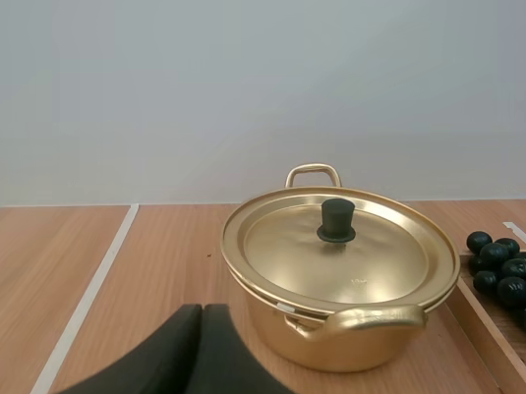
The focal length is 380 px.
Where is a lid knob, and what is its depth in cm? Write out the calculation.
Position in the image: (335, 229)
Edges: (336, 198), (336, 242)
Size in the image = 242 - 198 = 44 px
True size ≈ 3.2 cm
Depth = focal length · true size / size in the image = 380 · 3.2 / 44 = 27.6 cm
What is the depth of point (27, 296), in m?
0.348
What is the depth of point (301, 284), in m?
0.246
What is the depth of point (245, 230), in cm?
30.4
